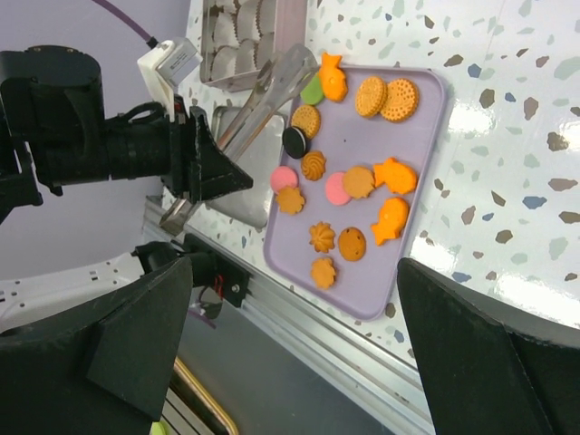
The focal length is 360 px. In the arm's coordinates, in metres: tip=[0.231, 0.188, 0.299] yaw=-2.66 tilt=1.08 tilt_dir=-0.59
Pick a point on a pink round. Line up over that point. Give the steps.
Pink round: pixel (337, 195)
Where the gripper would land: (486, 242)
Offset right in the picture ≈ -0.175 m
Offset up in the picture ≈ 0.058 m
Picture right, in the arm's axes = (cos(yaw), sin(yaw)) = (cos(-2.66), sin(-2.66)) = (-0.886, -0.463)
Picture up, in the arm's axes = (-sin(yaw), cos(yaw)) = (0.463, -0.886)
Move = offset right × picture right + offset up × picture up = -0.175 × (-0.886, -0.463) + 0.058 × (0.463, -0.886) = (0.182, 0.030) m
Target = tip + move = (0.231, 0.188) + (0.182, 0.030) = (0.413, 0.218) m
Distance to move = √(0.182² + 0.030²) = 0.184 m
Lined up to begin with (within 0.02 m)? 0.184 ≥ 0.02, so no
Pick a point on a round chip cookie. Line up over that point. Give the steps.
Round chip cookie: pixel (401, 103)
Where the gripper would land: (486, 242)
Offset right in the picture ≈ -0.081 m
Offset up in the picture ≈ 0.156 m
Picture right, in the arm's axes = (cos(yaw), sin(yaw)) = (cos(-2.66), sin(-2.66)) = (-0.886, -0.463)
Picture up, in the arm's axes = (-sin(yaw), cos(yaw)) = (0.463, -0.886)
Move = offset right × picture right + offset up × picture up = -0.081 × (-0.886, -0.463) + 0.156 × (0.463, -0.886) = (0.144, -0.101) m
Target = tip + move = (0.231, 0.188) + (0.144, -0.101) = (0.375, 0.087) m
Distance to move = √(0.144² + (-0.101)²) = 0.176 m
Lined up to begin with (within 0.02 m)? 0.176 ≥ 0.02, so no
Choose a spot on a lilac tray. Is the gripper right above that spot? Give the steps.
Lilac tray: pixel (351, 140)
Where the gripper would land: (486, 242)
Offset right in the picture ≈ -0.156 m
Offset up in the picture ≈ 0.129 m
Picture right, in the arm's axes = (cos(yaw), sin(yaw)) = (cos(-2.66), sin(-2.66)) = (-0.886, -0.463)
Picture up, in the arm's axes = (-sin(yaw), cos(yaw)) = (0.463, -0.886)
Move = offset right × picture right + offset up × picture up = -0.156 × (-0.886, -0.463) + 0.129 × (0.463, -0.886) = (0.198, -0.042) m
Target = tip + move = (0.231, 0.188) + (0.198, -0.042) = (0.429, 0.146) m
Distance to move = √(0.198² + (-0.042)²) = 0.202 m
Lined up (within 0.02 m)? 0.202 ≥ 0.02, so no
